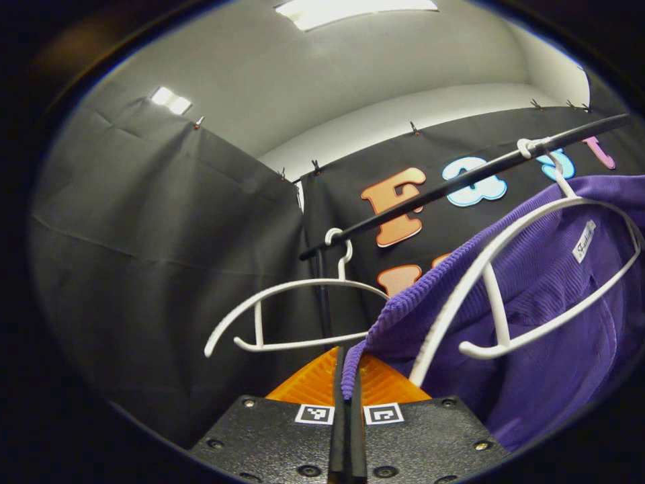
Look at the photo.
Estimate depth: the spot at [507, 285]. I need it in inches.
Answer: The depth is 4.8 in.
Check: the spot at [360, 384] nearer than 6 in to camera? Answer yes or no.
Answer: Yes
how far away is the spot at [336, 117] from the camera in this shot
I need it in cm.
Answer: It's roughly 152.6 cm from the lens.
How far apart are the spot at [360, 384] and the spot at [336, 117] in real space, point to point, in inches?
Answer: It comes to 75.5 in.
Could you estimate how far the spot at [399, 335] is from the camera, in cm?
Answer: Maybe 12.2 cm.
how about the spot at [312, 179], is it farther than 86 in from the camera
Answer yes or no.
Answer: No
